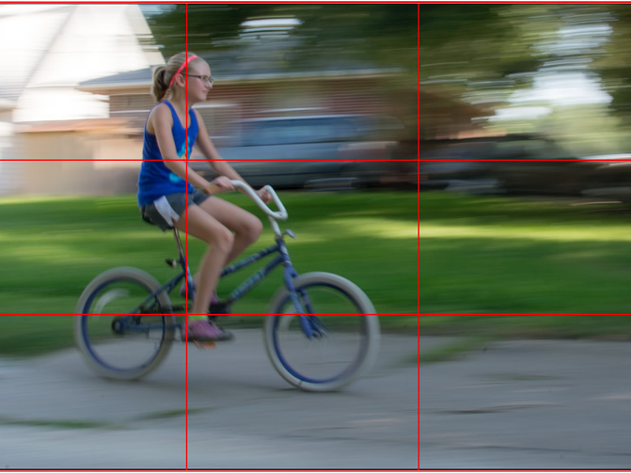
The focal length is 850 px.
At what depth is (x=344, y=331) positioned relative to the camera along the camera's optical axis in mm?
4472

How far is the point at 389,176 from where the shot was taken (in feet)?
43.5

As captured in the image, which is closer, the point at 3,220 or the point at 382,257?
the point at 382,257

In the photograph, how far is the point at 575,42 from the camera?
31.6ft

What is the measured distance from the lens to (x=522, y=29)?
9366 millimetres

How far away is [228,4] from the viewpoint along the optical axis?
9.15 m

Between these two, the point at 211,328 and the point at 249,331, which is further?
the point at 249,331

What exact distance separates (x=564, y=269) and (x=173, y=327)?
14.9 feet

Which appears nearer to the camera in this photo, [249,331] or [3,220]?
[249,331]

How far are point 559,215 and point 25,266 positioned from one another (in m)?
6.97

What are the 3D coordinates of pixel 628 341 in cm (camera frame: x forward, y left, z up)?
(540, -197, -66)

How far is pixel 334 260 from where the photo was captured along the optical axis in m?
8.54

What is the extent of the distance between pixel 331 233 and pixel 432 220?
1.80 meters

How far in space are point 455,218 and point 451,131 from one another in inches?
48.6

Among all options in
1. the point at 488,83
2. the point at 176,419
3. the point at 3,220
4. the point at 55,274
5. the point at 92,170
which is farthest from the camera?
the point at 92,170

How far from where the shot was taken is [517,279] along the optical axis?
747cm

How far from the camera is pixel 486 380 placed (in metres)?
4.66

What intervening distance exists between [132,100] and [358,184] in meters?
3.70

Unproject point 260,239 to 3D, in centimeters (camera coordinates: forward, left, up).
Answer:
(1007, 64, -3)

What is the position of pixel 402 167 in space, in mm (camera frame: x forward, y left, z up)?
(13070, -1337, 1050)

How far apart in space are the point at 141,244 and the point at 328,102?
3317mm

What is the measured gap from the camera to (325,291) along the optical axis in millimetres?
4455

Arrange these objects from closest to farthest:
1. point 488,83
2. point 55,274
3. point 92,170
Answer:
point 55,274 → point 488,83 → point 92,170
